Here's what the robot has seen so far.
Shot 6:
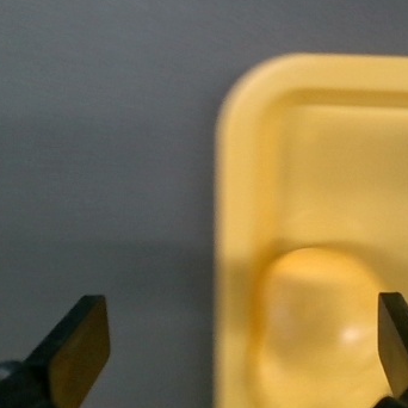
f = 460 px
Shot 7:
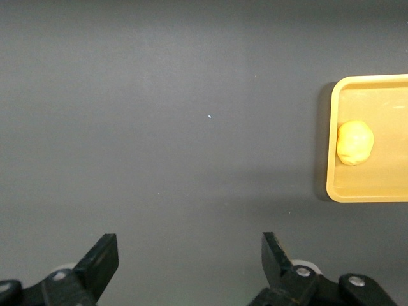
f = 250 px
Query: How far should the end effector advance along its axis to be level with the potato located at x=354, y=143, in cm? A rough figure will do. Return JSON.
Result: {"result_cm": 32}
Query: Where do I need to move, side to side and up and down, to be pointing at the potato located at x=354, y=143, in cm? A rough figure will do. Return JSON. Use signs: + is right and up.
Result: {"right_cm": 30, "up_cm": 6}
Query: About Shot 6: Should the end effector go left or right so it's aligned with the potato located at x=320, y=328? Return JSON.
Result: {"result": "right"}
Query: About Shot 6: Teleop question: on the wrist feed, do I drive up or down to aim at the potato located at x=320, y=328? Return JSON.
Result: {"result": "down"}
